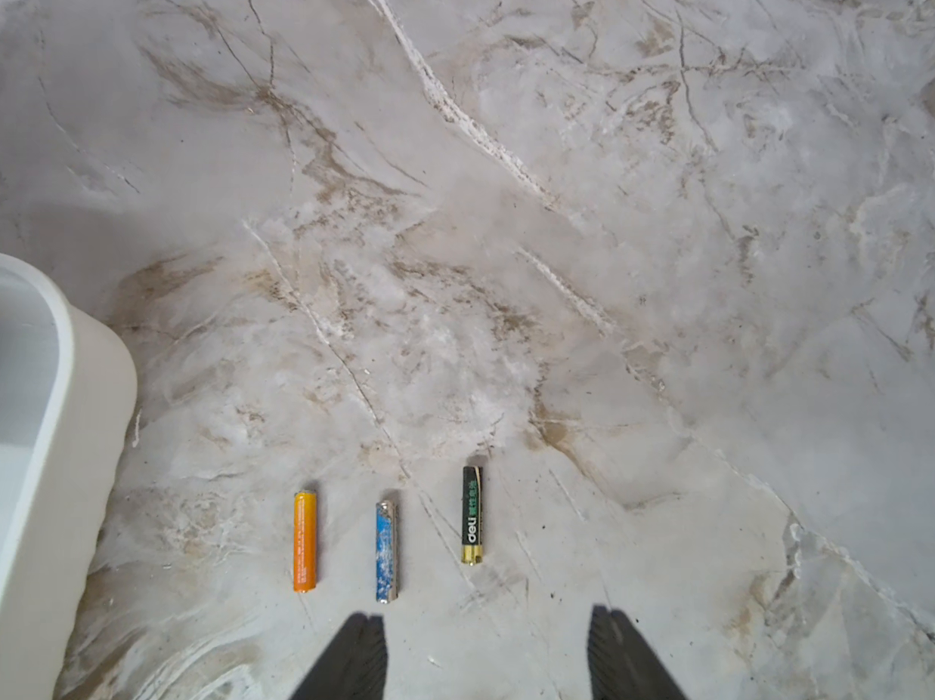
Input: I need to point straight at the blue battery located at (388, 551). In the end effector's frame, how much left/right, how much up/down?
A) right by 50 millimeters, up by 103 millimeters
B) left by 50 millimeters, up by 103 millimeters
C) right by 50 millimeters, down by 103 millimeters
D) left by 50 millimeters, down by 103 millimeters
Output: D
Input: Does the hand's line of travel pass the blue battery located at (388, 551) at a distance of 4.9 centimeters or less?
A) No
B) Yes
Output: A
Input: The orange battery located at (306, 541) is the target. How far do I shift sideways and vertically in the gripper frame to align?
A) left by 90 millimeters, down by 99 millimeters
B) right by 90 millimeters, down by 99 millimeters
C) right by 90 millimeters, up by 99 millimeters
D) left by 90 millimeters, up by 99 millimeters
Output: A
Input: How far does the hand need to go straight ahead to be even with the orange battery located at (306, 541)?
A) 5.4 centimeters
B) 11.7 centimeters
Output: B
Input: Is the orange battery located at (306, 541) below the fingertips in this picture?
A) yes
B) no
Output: B
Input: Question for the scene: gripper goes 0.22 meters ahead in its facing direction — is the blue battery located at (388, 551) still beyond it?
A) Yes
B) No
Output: B
